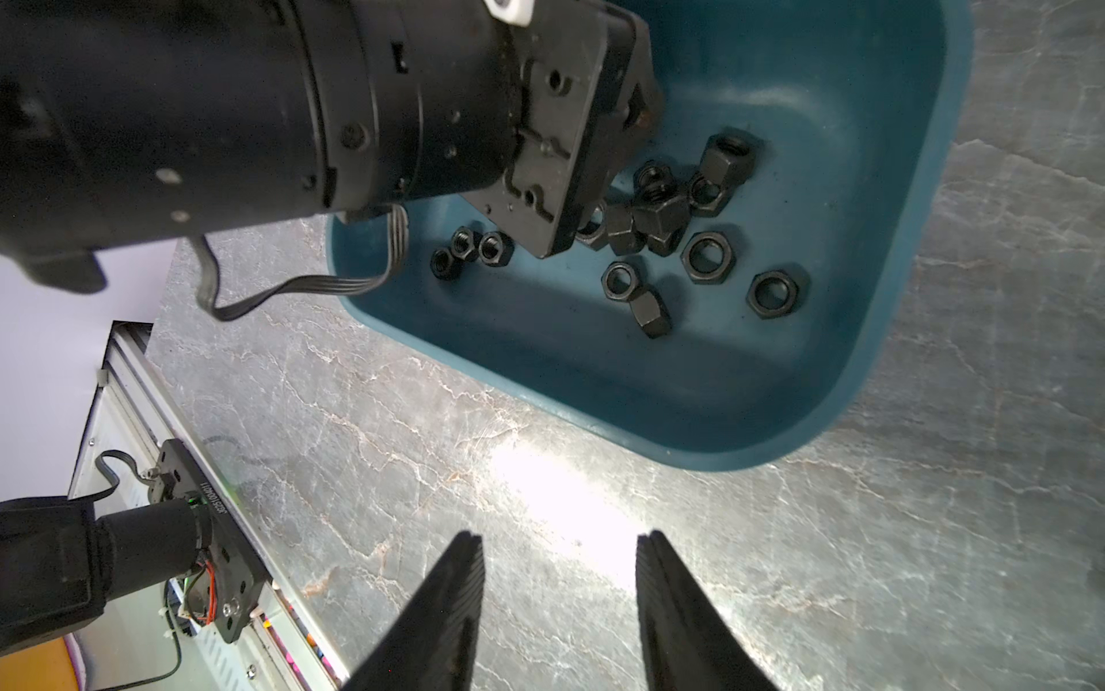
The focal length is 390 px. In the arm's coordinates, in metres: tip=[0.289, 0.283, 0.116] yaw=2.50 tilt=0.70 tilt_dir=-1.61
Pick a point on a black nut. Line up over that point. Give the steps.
Black nut: pixel (708, 274)
Going straight down, the gripper lands at: (648, 471)
Error right in the image ~ 0.030 m
Error up in the image ~ 0.085 m
Image right, in the arm's axes = (cos(yaw), sin(yaw)) = (cos(2.50), sin(2.50)) = (-0.801, 0.598)
Image up, in the arm's axes = (-sin(yaw), cos(yaw)) = (-0.598, -0.801)
Move = error right * image right + error up * image up = 0.030 * (-0.801, 0.598) + 0.085 * (-0.598, -0.801) = (-0.075, -0.050) m
Goal = tip + move = (0.289, 0.283) + (-0.075, -0.050) = (0.214, 0.233) m
Distance to move = sqrt((-0.075)**2 + (-0.050)**2) = 0.090 m
Lined up already (within 0.02 m)? 0.090 >= 0.02, so no
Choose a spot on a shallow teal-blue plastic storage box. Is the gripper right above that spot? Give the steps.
Shallow teal-blue plastic storage box: pixel (842, 78)
Going straight down, the gripper lands at: (648, 471)
Error right in the image ~ 0.080 m
Error up in the image ~ 0.146 m
Image right, in the arm's axes = (cos(yaw), sin(yaw)) = (cos(2.50), sin(2.50)) = (-0.801, 0.598)
Image up, in the arm's axes = (-sin(yaw), cos(yaw)) = (-0.598, -0.801)
Move = error right * image right + error up * image up = 0.080 * (-0.801, 0.598) + 0.146 * (-0.598, -0.801) = (-0.151, -0.069) m
Goal = tip + move = (0.289, 0.283) + (-0.151, -0.069) = (0.138, 0.214) m
Distance to move = sqrt((-0.151)**2 + (-0.069)**2) = 0.166 m
Lined up (within 0.02 m)? 0.166 >= 0.02, so no
